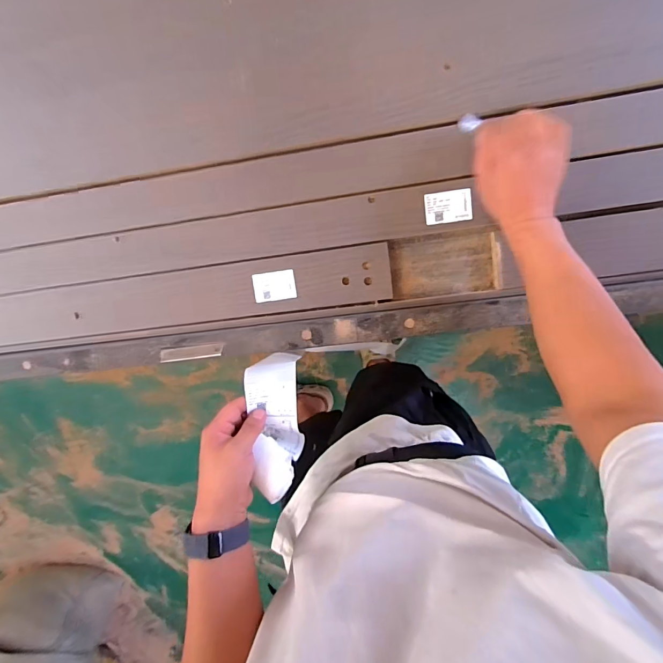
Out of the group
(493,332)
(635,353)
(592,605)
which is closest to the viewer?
(592,605)

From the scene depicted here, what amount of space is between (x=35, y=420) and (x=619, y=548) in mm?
1923

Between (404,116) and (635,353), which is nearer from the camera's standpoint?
(635,353)

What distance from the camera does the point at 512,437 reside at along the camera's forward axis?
1.328 m

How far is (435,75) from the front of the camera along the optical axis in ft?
1.666

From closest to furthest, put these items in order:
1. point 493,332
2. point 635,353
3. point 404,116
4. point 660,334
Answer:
1. point 635,353
2. point 404,116
3. point 493,332
4. point 660,334

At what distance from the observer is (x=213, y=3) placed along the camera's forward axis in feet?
1.709

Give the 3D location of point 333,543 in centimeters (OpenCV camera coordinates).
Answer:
(0.2, 21.6, 40.8)

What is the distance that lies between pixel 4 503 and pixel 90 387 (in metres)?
0.526

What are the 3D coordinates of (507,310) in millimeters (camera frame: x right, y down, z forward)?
(230, -28, 525)

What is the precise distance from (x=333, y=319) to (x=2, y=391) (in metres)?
1.541

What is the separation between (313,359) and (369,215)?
90.0 centimetres

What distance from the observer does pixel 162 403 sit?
1498 millimetres

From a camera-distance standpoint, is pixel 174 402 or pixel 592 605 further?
pixel 174 402

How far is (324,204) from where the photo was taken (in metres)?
0.564

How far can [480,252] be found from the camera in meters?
0.552

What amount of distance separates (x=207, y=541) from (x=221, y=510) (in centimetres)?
3.1

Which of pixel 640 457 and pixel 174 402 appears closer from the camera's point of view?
pixel 640 457

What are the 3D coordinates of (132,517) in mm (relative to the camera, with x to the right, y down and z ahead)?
(-764, 715, 1539)

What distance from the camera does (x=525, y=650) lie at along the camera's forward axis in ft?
0.699

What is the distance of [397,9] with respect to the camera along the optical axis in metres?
0.504

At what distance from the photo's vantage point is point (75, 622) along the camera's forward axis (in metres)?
1.355

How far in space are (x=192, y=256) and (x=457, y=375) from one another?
1.016 meters
